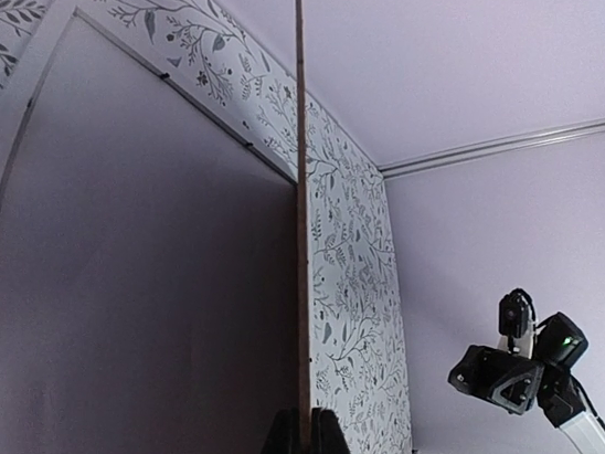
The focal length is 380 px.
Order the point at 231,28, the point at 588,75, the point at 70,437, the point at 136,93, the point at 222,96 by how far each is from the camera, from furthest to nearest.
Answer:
the point at 588,75 → the point at 231,28 → the point at 222,96 → the point at 136,93 → the point at 70,437

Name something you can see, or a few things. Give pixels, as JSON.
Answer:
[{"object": "panel", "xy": [301, 196]}]

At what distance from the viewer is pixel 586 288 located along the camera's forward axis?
0.698 metres

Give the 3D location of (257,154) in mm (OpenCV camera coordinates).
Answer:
(-45, -74, 375)

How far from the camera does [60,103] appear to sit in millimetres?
179

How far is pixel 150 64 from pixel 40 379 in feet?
0.744

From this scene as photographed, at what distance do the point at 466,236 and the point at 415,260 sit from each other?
13.9 centimetres

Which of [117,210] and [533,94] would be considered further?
[533,94]

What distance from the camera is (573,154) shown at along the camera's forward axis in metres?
0.763

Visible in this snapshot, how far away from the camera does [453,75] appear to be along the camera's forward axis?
57.7 centimetres

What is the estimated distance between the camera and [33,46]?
16.3 centimetres

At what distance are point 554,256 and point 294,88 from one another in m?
0.705

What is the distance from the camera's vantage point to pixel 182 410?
22.2 cm

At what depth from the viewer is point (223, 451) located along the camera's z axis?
244 mm

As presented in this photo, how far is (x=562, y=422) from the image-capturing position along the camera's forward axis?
1.366 ft

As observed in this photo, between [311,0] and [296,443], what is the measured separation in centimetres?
45.6

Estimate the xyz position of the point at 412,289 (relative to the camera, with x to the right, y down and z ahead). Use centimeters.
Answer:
(26.8, 15.3, 88.3)

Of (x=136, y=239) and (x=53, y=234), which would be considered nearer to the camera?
(x=53, y=234)
